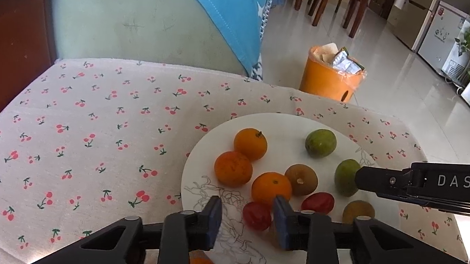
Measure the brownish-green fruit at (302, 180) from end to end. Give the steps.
Actual size ~ 2.8 cm
Edges: (296, 164), (308, 194)
Size in pixels = sqrt((308 - 296)**2 + (194 - 164)**2) = 32 px
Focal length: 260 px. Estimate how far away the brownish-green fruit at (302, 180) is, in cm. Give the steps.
Depth = focal length * actual size / size in pixels = 260 * 2.8 / 32 = 22.8 cm
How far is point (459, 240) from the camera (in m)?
0.21
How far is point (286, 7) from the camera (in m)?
2.20
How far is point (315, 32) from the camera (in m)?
1.78
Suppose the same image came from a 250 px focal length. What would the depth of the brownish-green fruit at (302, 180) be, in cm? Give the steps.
Depth = focal length * actual size / size in pixels = 250 * 2.8 / 32 = 21.9 cm
